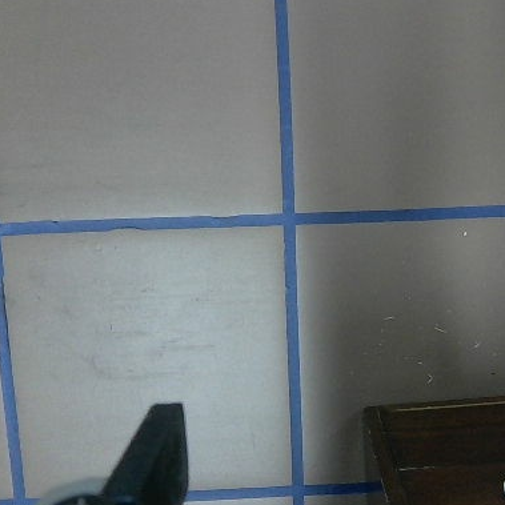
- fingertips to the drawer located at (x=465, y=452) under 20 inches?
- yes
